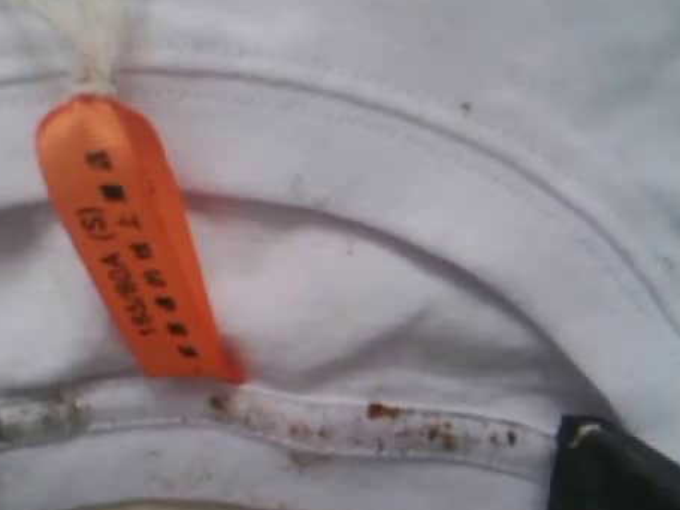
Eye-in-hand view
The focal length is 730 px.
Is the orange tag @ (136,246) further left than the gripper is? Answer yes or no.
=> yes
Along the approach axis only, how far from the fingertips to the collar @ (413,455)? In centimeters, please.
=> roughly 1.1 cm
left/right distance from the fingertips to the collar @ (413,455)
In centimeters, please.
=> 2.5 cm to the right
